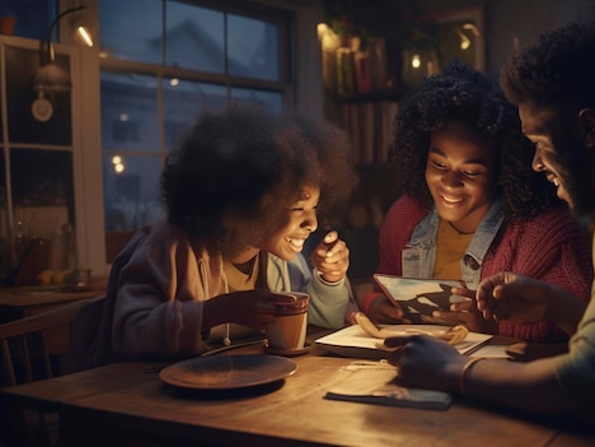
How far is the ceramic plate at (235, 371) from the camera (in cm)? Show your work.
Edges: (158, 374), (296, 370)
Real size ~ 26.3 cm
Apparent size = sqrt((296 - 158)**2 + (374 - 370)**2) = 138 px
Focal length ~ 760 px
Distance from the camera = focal length * real size / apparent size = 760 * 26.3 / 138 = 144.8 cm
